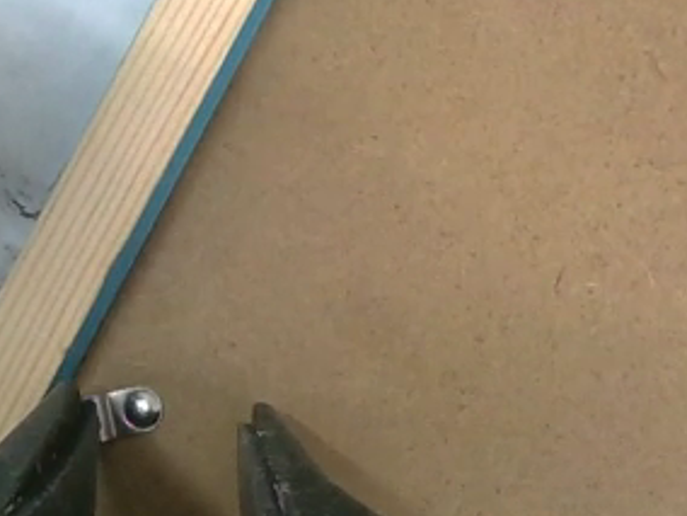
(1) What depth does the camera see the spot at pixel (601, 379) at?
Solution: 15.2 centimeters
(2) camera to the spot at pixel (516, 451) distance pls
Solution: 15.1 centimeters
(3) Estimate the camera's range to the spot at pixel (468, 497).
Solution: 15.0 centimeters
